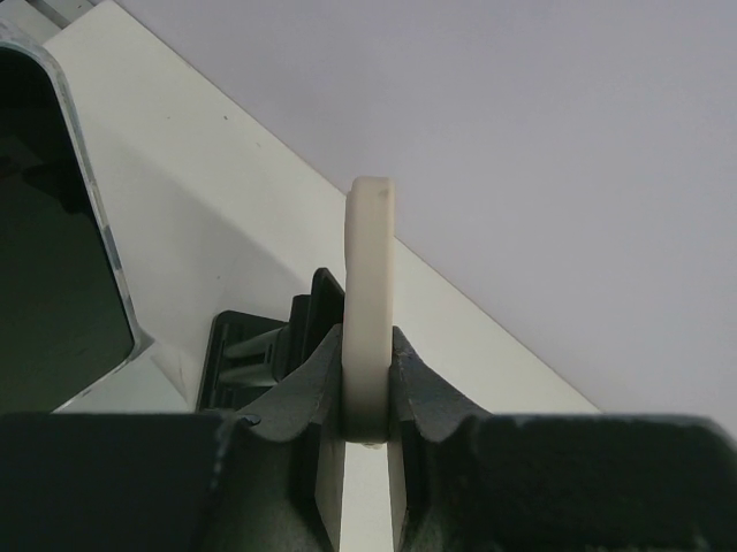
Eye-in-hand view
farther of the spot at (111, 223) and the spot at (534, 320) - the spot at (534, 320)
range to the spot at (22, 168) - 11.3 centimeters
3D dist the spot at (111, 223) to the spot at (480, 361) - 30.3 centimeters
